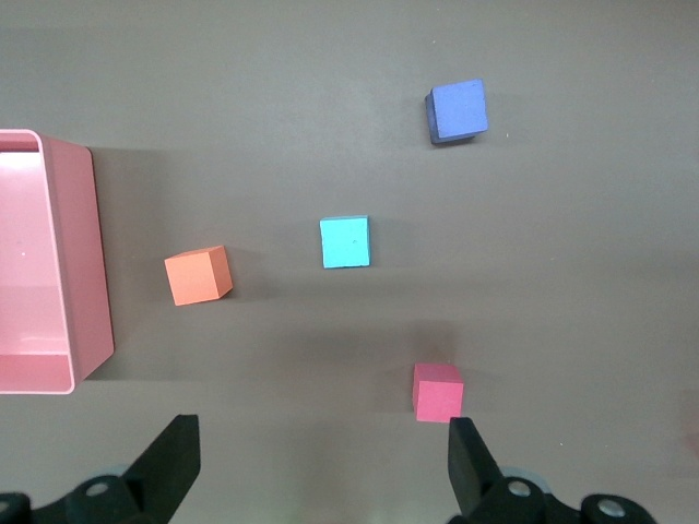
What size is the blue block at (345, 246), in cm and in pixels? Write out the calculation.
True span ≈ 6.2 cm
Edge pixels: (344, 216), (346, 266)
Apparent span = sqrt((346 - 344)^2 + (266 - 216)^2) = 50 px
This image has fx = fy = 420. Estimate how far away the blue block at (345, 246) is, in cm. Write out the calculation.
Distance from the camera = focal length * true span / apparent span = 420 * 6.2 / 50 = 52.1 cm
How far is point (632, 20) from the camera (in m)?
0.521
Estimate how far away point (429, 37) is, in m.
0.533
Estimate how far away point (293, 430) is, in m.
0.643
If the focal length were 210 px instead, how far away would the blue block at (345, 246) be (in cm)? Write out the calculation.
Distance from the camera = focal length * true span / apparent span = 210 * 6.2 / 50 = 26.0 cm
